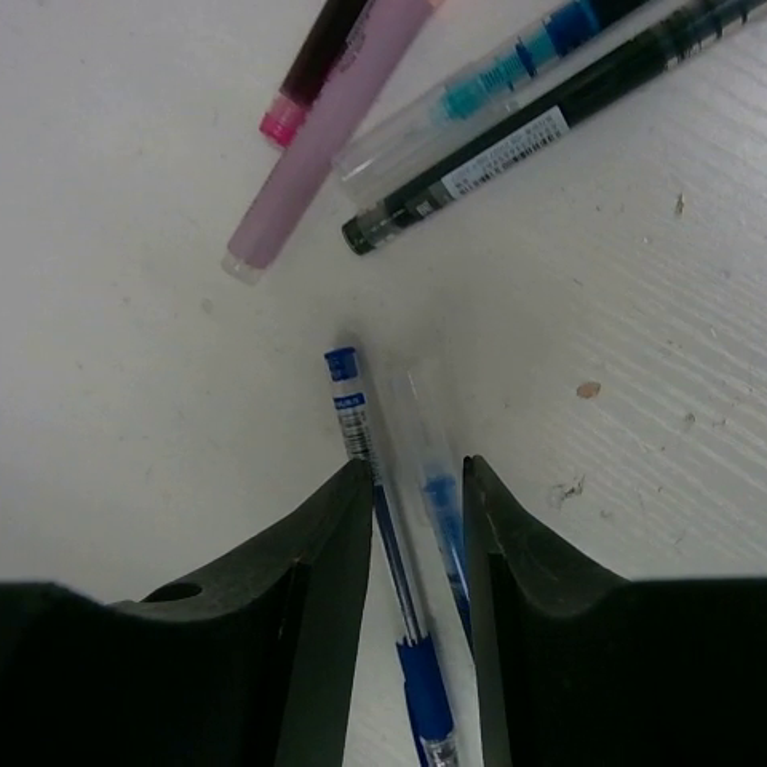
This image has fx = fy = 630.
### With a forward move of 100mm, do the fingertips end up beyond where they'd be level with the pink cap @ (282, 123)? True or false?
true

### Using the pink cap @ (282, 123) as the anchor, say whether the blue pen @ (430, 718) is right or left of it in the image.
right

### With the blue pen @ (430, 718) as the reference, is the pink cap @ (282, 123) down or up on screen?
up

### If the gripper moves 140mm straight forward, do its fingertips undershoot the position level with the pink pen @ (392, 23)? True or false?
false

